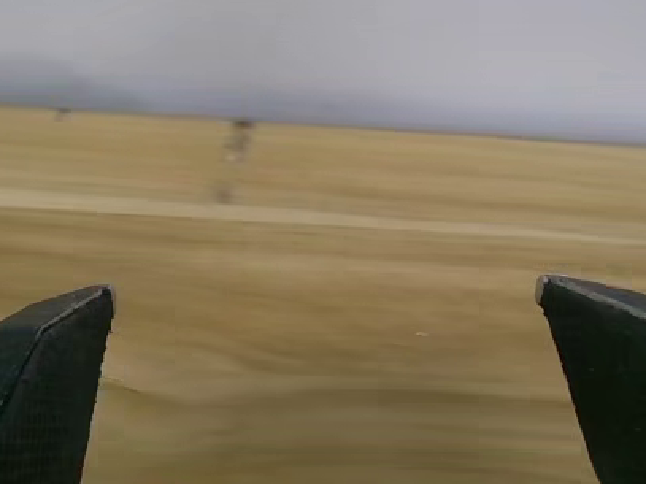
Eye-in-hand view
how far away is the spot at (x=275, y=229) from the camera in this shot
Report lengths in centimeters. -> 22.1
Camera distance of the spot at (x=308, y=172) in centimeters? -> 24.8
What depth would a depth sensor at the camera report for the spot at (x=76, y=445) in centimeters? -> 7.8
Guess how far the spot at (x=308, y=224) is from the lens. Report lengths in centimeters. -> 22.4
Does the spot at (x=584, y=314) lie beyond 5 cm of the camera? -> yes
